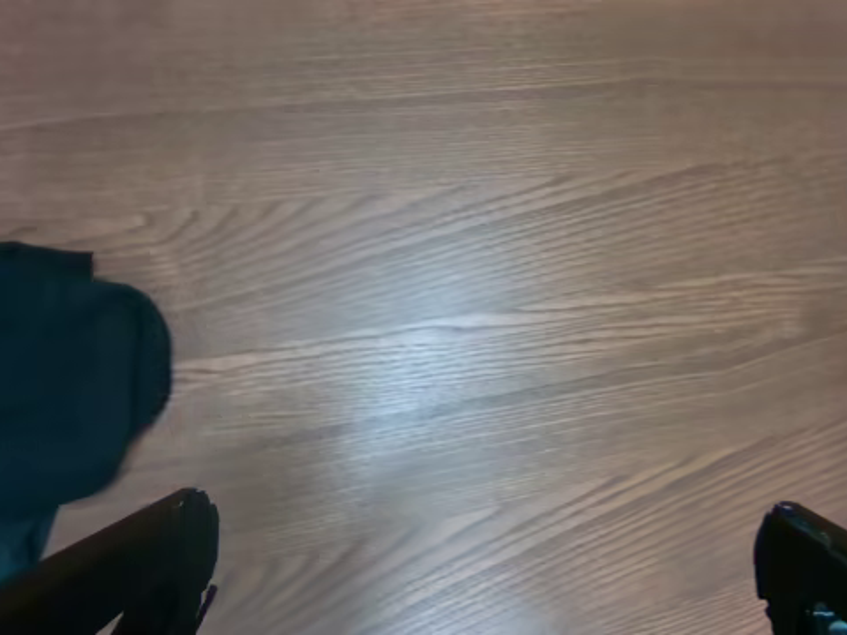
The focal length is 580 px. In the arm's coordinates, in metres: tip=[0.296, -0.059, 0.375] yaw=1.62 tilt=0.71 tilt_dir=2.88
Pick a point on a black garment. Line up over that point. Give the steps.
Black garment: at (22, 388)
Going straight down, the gripper lands at: (366, 459)
Gap right in the image ≈ -0.218 m
Gap up in the image ≈ 0.043 m
Image right, in the arm's axes = (cos(yaw), sin(yaw)) = (cos(1.62), sin(1.62)) = (-0.049, 0.999)
Image up, in the arm's axes = (-sin(yaw), cos(yaw)) = (-0.999, -0.049)
Move = gap right × image right + gap up × image up = -0.218 × (-0.049, 0.999) + 0.043 × (-0.999, -0.049) = (-0.032, -0.220) m
New position = tip + move = (0.296, -0.059) + (-0.032, -0.220) = (0.264, -0.279) m
Distance to move = √((-0.032)² + (-0.220)²) = 0.222 m
Lined up before the move (within 0.02 m)? 0.222 ≥ 0.02, so no
